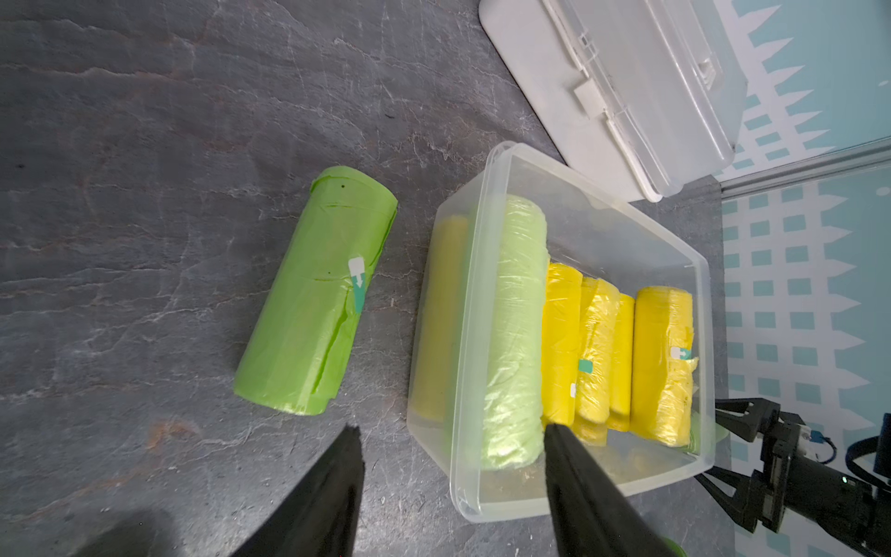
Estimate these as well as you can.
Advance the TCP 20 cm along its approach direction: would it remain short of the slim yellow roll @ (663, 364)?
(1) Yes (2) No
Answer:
2
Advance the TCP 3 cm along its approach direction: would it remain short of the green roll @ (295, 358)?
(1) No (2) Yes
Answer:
2
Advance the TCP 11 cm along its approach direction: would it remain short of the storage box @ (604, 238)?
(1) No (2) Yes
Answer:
2
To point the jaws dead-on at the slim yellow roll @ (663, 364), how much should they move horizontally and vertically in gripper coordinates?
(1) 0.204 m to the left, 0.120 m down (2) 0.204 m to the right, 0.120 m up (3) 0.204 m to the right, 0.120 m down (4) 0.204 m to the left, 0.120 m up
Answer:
3
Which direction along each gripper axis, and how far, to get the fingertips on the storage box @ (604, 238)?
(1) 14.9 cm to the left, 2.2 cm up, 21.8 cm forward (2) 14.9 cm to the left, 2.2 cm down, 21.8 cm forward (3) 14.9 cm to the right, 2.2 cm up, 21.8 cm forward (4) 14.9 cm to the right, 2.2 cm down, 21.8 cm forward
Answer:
4
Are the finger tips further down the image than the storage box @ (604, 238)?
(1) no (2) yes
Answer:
2
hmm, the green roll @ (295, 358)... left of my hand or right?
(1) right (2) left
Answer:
2
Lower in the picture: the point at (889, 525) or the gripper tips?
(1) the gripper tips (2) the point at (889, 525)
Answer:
2
